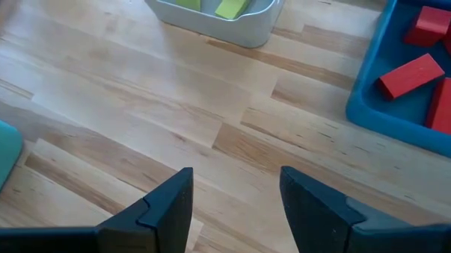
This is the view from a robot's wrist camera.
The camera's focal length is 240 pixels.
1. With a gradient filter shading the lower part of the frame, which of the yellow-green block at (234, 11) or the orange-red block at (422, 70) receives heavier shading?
the orange-red block
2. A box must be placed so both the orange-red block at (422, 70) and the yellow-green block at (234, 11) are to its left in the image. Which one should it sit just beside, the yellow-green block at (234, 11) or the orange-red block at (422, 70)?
the orange-red block
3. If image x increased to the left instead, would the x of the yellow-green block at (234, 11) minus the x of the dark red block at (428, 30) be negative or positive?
positive
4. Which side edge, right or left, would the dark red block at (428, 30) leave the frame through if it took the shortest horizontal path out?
right
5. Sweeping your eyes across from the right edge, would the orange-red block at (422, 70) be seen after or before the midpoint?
before
